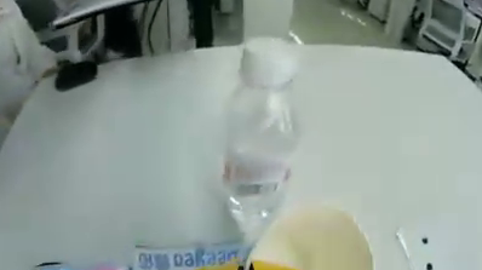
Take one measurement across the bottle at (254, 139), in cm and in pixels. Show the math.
Actual size ≈ 4.8 cm
Edges: (226, 137), (296, 142)
Apparent size = √((296 − 226)² + (142 − 137)²) = 70 px
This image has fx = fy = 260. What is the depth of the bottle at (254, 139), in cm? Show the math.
Distance from the camera = focal length × actual size / apparent size = 260 × 4.8 / 70 = 17.8 cm
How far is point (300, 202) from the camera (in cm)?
27.2
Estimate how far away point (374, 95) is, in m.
0.424
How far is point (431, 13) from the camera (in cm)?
176.8
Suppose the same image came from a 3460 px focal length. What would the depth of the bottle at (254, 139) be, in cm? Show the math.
Distance from the camera = focal length × actual size / apparent size = 3460 × 4.8 / 70 = 237.3 cm
